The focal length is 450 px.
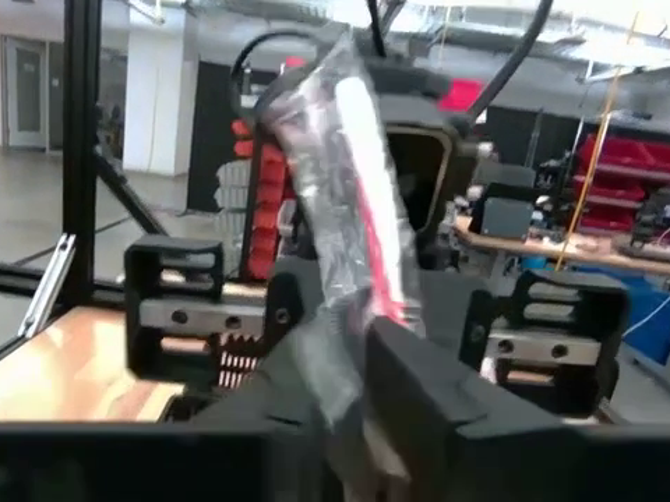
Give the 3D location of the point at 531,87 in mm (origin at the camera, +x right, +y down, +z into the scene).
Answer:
(2042, -1721, 4862)

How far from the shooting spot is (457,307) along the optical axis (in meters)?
0.149

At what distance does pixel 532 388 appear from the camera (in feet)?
0.598

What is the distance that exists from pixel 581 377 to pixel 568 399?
1.2 centimetres

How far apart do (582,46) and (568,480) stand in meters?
5.317

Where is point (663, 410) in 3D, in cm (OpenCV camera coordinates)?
(170.3, 83.3, 245.2)

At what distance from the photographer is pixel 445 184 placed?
0.568ft

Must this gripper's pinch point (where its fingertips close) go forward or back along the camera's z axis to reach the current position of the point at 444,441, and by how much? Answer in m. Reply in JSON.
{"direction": "back", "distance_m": 0.048}

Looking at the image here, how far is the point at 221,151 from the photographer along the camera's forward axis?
4.419 metres

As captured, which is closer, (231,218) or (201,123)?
(231,218)

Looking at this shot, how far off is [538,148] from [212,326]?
5274 mm

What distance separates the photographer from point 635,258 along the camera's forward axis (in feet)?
7.652

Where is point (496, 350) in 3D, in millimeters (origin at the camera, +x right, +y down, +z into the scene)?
(58, 36, 168)

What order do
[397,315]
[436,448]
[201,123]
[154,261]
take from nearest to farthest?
1. [436,448]
2. [397,315]
3. [154,261]
4. [201,123]

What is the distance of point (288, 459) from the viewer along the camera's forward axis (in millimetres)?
42

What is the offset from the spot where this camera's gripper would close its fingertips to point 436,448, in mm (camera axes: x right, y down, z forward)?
(13, 9, -45)

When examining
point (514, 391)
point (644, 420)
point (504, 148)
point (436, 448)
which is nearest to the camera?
point (436, 448)

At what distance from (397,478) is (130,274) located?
0.381 ft

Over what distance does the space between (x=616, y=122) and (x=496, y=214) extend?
351.7 cm

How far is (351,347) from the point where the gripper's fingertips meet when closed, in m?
0.007

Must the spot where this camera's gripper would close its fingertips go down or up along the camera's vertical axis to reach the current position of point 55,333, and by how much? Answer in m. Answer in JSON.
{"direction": "down", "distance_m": 0.089}

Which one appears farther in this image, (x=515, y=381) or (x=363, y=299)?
(x=515, y=381)

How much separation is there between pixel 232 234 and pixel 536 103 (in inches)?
147.33

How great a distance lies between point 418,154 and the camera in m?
0.166

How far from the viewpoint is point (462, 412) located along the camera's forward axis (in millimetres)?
62

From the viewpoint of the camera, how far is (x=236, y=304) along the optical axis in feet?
0.547
